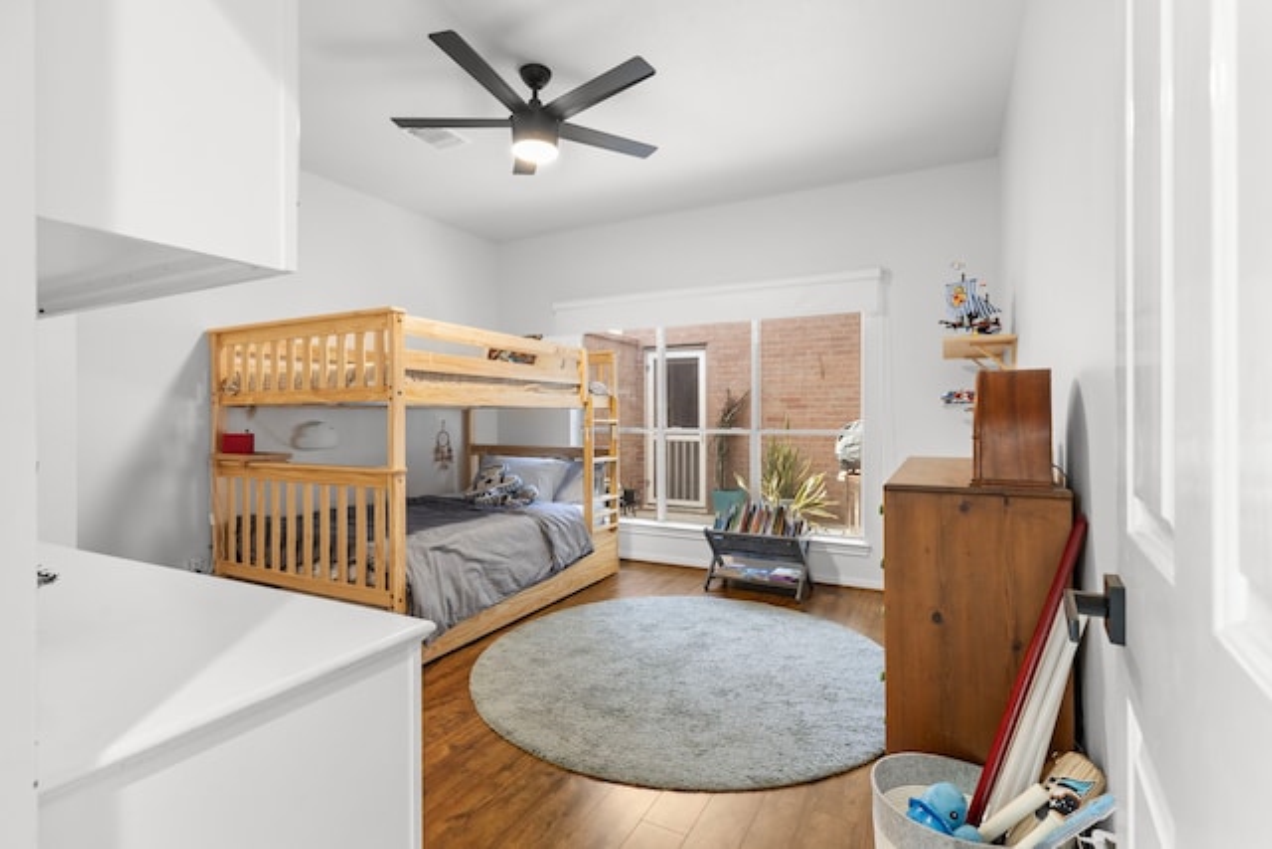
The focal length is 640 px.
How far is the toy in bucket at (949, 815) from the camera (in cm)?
128.5
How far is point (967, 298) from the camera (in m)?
2.633
